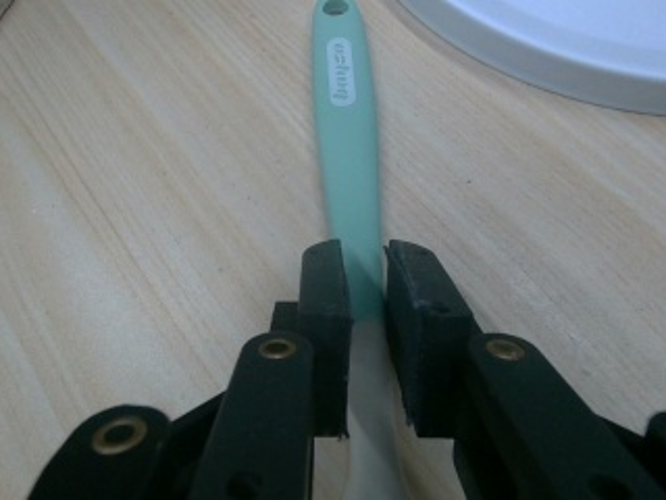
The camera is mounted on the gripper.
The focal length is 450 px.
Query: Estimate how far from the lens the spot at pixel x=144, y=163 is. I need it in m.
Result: 0.132
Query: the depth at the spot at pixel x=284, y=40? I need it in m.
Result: 0.144
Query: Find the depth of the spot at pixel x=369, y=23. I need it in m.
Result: 0.144
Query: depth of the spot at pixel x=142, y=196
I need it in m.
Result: 0.129
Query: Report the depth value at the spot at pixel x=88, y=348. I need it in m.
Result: 0.115
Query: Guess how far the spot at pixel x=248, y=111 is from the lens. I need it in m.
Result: 0.136
